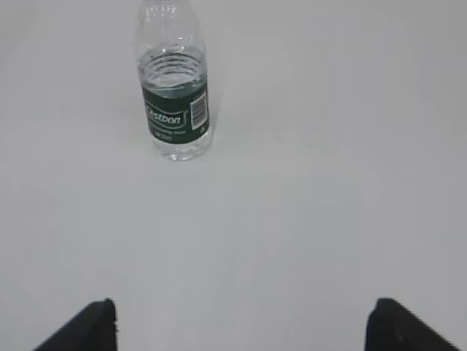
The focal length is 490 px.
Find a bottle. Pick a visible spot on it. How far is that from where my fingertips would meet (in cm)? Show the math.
Where the fingertips would meet: at (237, 316), depth ≈ 12.1 cm
Bottle: at (172, 82), depth ≈ 39.6 cm
Ahead = object depth - fingertip depth = 39.6 - 12.1 = 27.5 cm
Right of the fingertips ≈ -5.5 cm
Down from the fingertips ≈ -13.1 cm
Straight-line distance = √(ahead² + right² + down²) = √(27.5² + (-5.5)² + (-13.1)²) = 31.0 cm
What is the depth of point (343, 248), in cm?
40.5
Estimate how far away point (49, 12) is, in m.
0.613
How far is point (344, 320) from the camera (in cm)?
36.5
